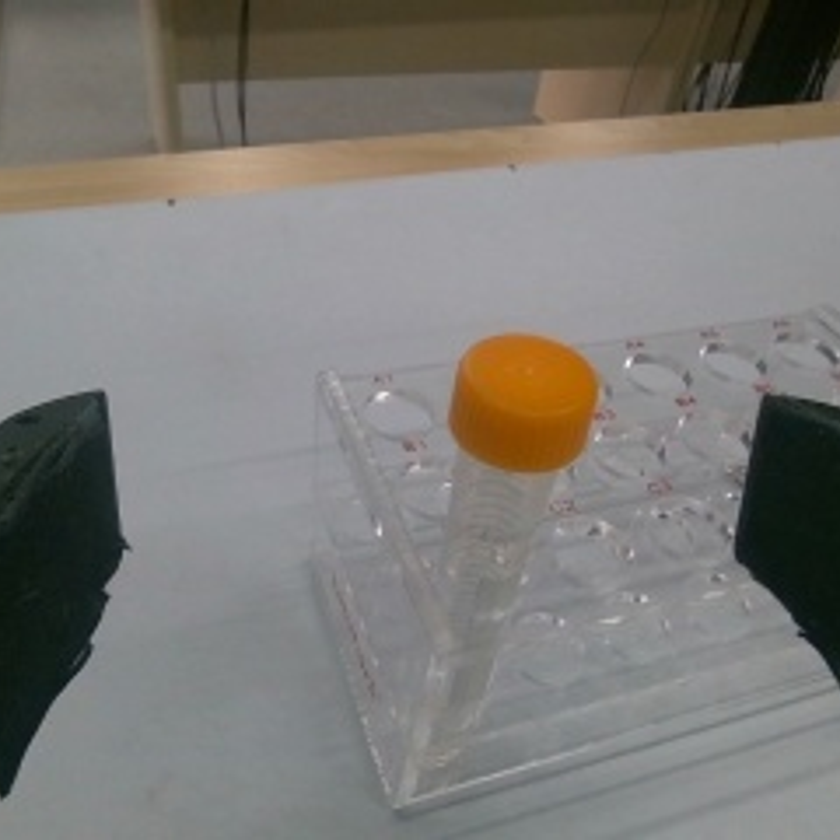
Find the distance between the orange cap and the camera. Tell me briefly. Depth: 0.110 meters.
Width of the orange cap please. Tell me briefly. Roughly 0.019 meters.
